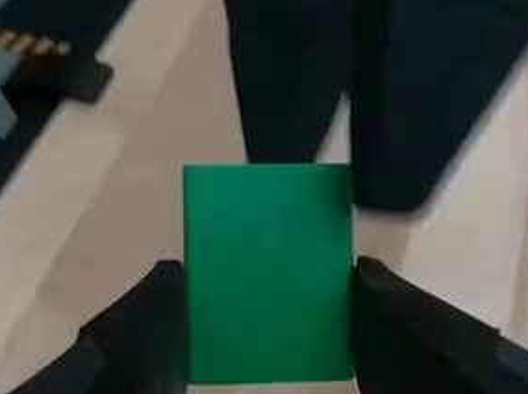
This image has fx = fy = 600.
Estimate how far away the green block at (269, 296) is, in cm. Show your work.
True size ≈ 3.7 cm
Opposite edges: (266, 164), (272, 381)
Size in the image = √((272 − 266)² + (381 − 164)²) = 217 px
Depth = focal length × true size ÷ size in the image = 600 × 3.7 ÷ 217 = 10.2 cm
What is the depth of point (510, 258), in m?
0.24
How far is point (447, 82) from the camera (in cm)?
8.7
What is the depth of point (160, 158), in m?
0.29
